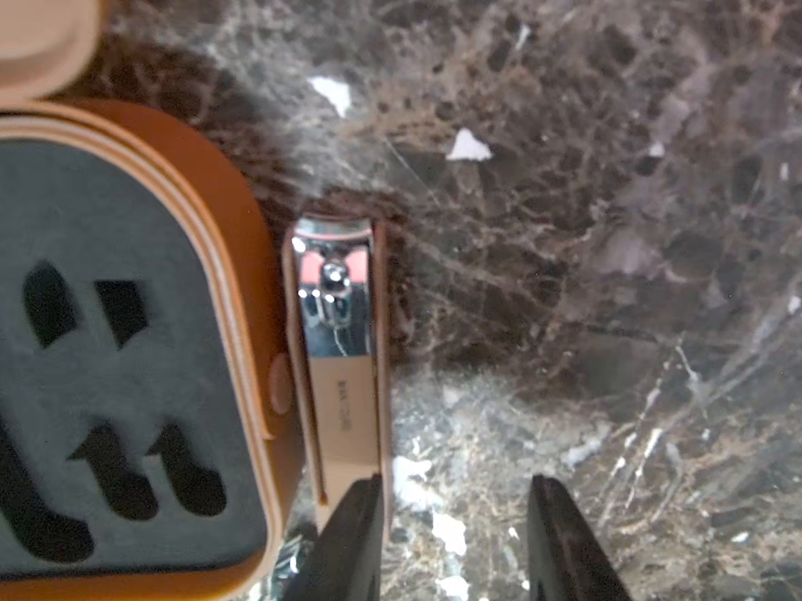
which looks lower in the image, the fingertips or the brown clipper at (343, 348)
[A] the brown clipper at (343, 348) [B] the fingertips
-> B
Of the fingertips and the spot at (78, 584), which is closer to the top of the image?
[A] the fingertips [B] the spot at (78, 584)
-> A
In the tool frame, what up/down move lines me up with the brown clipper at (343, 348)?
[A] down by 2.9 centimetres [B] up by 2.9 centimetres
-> B
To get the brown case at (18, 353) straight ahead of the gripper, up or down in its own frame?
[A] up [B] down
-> A
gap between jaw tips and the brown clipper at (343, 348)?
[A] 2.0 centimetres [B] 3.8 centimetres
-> B
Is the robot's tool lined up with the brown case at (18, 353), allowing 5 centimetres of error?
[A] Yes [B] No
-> B
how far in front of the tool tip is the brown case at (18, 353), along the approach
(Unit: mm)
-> 7 millimetres
